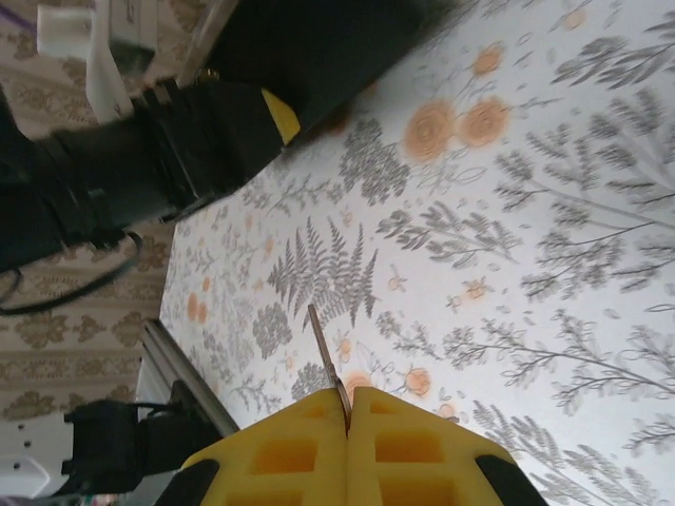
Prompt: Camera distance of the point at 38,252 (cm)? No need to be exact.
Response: About 18 cm.

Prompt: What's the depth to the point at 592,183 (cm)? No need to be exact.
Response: About 19 cm.

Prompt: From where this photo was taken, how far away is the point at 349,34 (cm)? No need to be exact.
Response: About 24 cm.

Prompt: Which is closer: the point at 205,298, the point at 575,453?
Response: The point at 575,453.

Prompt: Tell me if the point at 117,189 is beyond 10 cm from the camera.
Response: Yes.

